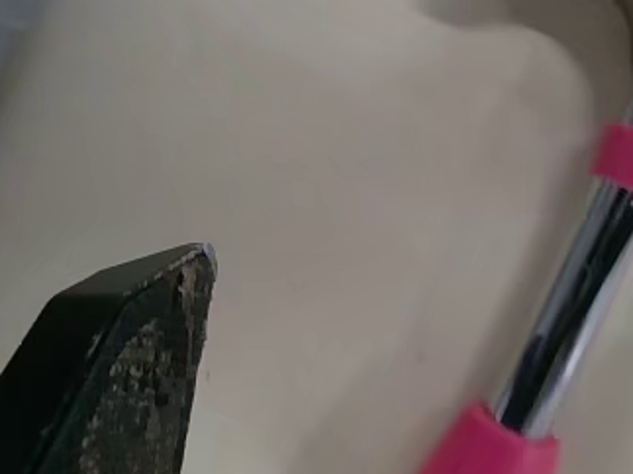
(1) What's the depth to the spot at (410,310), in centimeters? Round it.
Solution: 12 cm.
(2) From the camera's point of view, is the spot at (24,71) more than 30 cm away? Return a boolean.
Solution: False
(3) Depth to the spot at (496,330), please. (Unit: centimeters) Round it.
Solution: The camera is 12 cm from the spot at (496,330).
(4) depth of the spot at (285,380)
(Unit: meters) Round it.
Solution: The spot at (285,380) sits about 0.12 m away.
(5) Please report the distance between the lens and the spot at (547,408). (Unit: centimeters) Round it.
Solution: About 11 cm from the camera.
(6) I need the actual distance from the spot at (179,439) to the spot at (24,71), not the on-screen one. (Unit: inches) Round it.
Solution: 2 in or so.
